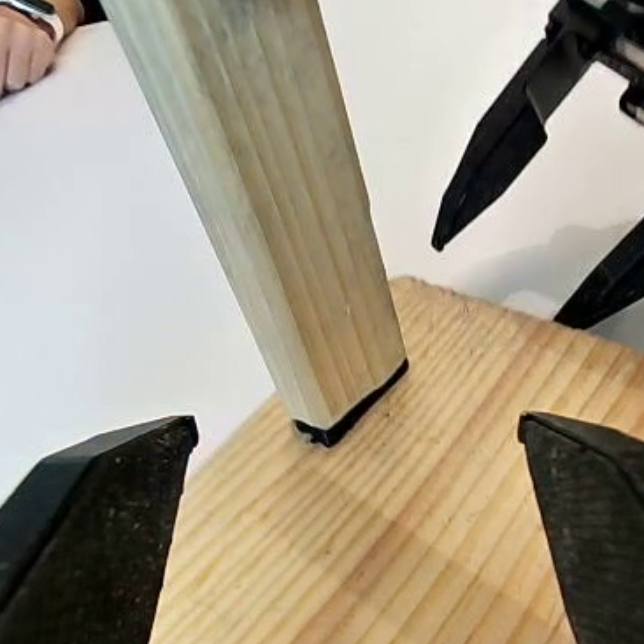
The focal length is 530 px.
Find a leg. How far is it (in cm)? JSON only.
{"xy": [234, 71], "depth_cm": 10.4}
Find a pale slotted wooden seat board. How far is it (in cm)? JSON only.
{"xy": [364, 623], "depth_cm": 12.4}
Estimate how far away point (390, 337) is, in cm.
15.9
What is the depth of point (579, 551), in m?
0.08
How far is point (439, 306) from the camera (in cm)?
18.7
